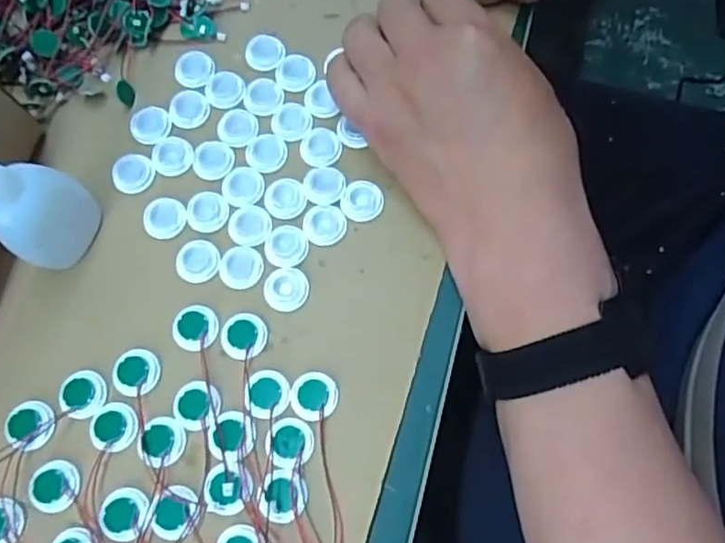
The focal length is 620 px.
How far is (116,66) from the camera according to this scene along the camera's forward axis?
0.367 metres

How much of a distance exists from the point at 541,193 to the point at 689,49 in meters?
1.076

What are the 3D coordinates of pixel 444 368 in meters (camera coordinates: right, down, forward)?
(0.041, 0.048, 0.312)

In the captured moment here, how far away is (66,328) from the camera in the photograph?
336 millimetres

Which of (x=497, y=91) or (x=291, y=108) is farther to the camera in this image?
(x=291, y=108)

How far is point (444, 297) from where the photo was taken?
32.1 centimetres

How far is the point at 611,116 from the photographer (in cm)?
48.7

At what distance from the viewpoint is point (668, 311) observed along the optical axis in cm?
41.0

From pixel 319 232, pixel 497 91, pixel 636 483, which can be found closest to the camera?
pixel 636 483

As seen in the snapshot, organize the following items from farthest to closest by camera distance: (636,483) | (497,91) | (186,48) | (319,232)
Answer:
(186,48), (319,232), (497,91), (636,483)

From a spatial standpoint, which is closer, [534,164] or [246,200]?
[534,164]

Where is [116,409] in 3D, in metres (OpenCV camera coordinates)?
(-0.120, 0.068, 0.311)

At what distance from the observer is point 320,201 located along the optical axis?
33.4 cm

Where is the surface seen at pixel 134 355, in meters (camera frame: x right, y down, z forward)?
(-0.114, 0.042, 0.316)

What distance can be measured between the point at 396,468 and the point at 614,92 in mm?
367

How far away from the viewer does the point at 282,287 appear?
322mm

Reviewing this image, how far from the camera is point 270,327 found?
322mm

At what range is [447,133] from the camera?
0.290m

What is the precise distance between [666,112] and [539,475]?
1.166 ft

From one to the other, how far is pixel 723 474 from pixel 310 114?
0.277m

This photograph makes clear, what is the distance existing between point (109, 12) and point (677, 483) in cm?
37.9

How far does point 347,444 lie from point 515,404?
0.084m
